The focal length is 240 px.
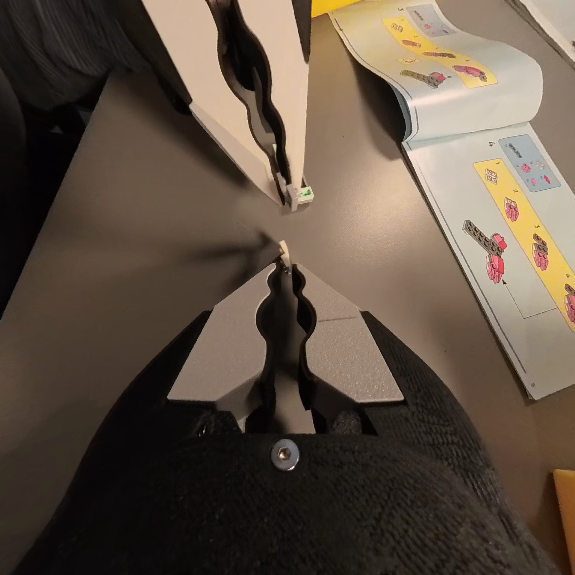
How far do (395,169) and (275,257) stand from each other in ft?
0.399

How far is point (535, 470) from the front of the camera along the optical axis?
13.4 cm

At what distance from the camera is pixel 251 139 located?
0.121 meters

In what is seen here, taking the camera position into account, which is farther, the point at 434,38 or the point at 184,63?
the point at 434,38

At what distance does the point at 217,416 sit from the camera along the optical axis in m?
0.061

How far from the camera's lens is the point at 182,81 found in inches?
4.30

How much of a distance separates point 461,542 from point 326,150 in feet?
0.690

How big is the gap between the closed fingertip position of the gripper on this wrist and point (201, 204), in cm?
7.4

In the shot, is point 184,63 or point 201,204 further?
point 201,204

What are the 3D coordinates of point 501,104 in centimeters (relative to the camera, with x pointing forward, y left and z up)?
(19.4, -17.2, 14.7)

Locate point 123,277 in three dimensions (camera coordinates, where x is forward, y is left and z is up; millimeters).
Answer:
(145, 98, 6)

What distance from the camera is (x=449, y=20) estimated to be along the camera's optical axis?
0.254 meters

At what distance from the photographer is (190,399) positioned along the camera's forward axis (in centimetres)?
6.5

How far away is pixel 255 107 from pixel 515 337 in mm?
255

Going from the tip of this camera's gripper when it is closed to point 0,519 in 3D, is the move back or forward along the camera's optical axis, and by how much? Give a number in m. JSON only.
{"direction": "back", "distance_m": 0.046}

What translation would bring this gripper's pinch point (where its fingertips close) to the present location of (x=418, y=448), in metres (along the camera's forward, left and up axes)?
(-0.099, -0.030, -0.050)

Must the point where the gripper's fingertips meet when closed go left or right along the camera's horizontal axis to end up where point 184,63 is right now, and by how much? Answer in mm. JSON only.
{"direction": "left", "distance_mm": 45}

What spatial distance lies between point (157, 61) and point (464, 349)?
22.2 centimetres

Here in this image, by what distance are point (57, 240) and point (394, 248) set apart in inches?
8.53

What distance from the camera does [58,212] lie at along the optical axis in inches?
6.01

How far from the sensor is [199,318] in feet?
0.307

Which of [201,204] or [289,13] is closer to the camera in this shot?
[289,13]

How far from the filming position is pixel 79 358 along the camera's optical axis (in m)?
0.130

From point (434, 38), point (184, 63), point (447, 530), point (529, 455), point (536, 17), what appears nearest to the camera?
point (447, 530)

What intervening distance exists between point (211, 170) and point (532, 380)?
0.249m

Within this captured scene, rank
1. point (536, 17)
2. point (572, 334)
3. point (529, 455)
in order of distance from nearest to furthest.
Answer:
point (529, 455) < point (572, 334) < point (536, 17)

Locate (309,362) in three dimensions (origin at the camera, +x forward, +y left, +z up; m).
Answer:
(0.075, -0.007, -0.023)
